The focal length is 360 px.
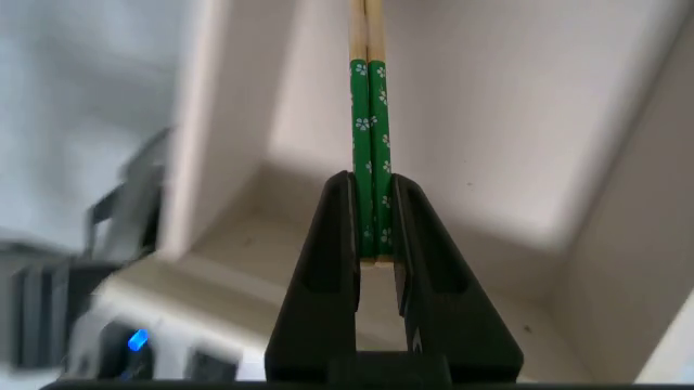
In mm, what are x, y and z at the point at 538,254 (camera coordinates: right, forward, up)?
(201, 368, -64)

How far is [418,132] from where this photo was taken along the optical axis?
0.357 metres

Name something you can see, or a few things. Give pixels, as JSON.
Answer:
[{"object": "chopsticks", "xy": [368, 130]}]

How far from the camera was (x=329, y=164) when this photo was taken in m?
0.384

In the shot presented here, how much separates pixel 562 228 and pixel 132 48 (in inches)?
33.84

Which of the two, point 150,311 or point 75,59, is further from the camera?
point 75,59

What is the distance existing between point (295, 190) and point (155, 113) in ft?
1.816

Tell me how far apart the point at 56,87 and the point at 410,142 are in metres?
0.896

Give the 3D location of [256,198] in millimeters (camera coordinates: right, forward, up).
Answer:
(-103, 408, -6)

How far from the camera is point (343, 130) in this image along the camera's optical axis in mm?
371

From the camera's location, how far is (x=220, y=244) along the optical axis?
34.0 centimetres

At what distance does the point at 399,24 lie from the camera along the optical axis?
0.334m

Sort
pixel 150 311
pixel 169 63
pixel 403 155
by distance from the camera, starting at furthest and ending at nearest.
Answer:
pixel 169 63, pixel 403 155, pixel 150 311

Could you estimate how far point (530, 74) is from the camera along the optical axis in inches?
12.99

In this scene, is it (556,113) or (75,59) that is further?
(75,59)

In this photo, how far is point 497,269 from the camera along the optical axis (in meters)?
0.386

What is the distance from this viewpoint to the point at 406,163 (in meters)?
0.365

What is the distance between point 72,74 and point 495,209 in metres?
0.941
